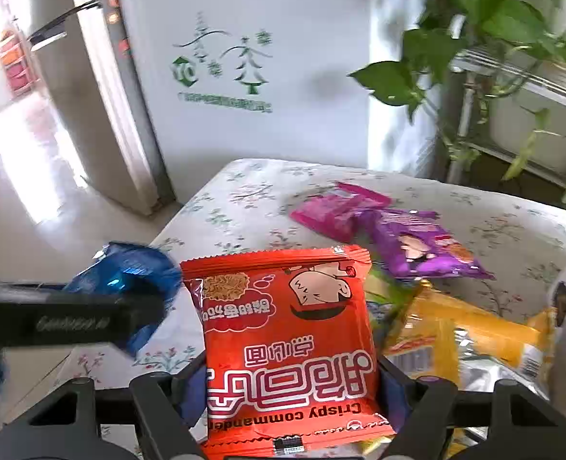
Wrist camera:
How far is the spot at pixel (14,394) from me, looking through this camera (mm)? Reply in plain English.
The distance between the lens and the spot at pixel (14,394) is 532 mm.
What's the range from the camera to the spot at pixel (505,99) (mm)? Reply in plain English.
Relative to the camera, the spot at pixel (505,99) sits at a depth of 513 mm.
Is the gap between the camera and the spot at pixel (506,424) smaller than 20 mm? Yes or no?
no
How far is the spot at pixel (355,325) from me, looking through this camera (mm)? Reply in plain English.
Seen from the camera, the spot at pixel (355,325) lies at a depth of 120 mm.
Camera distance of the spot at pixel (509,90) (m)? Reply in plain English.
The spot at pixel (509,90) appears at a camera distance of 0.292 m.
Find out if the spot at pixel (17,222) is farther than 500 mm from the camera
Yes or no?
yes
